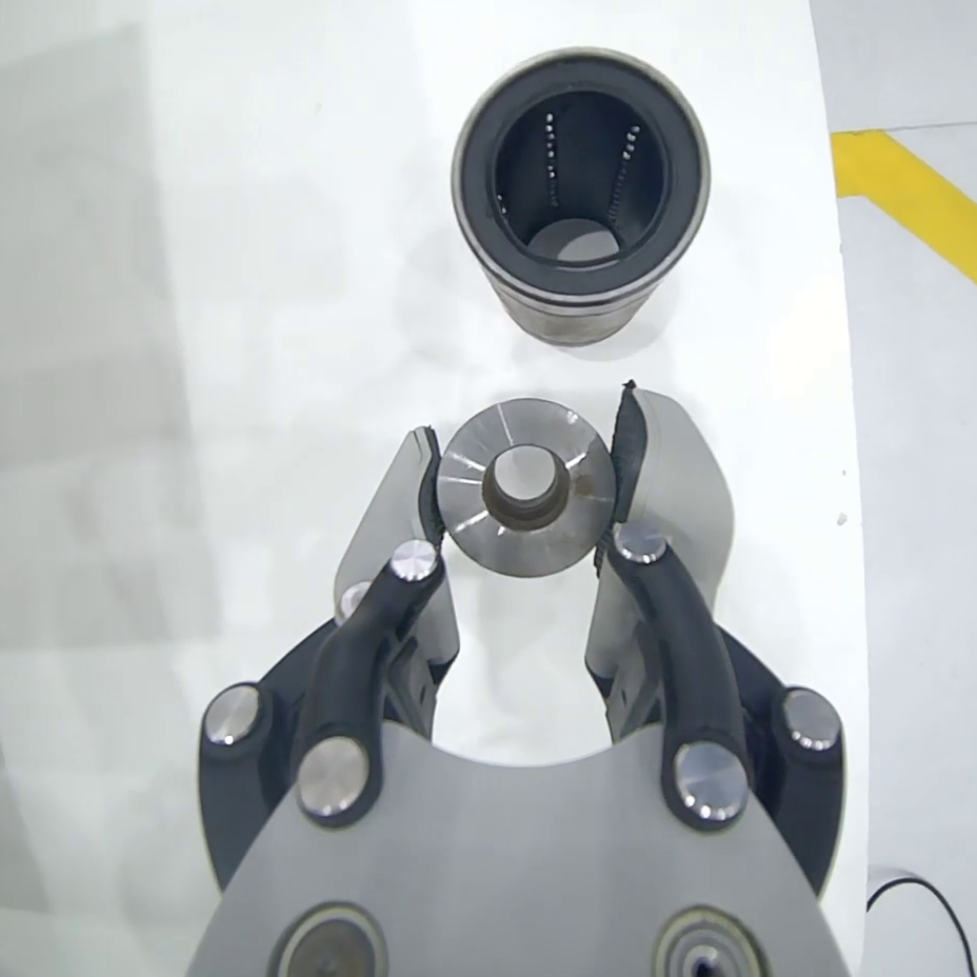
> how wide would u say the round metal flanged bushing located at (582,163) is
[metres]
0.050
